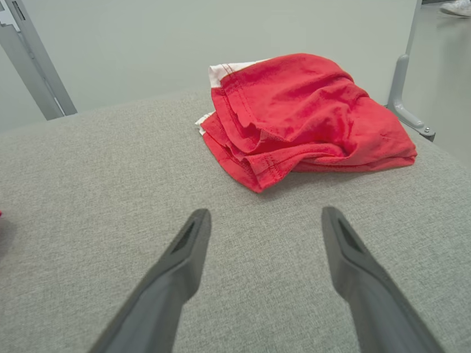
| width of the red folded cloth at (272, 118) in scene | 18.2 centimetres |
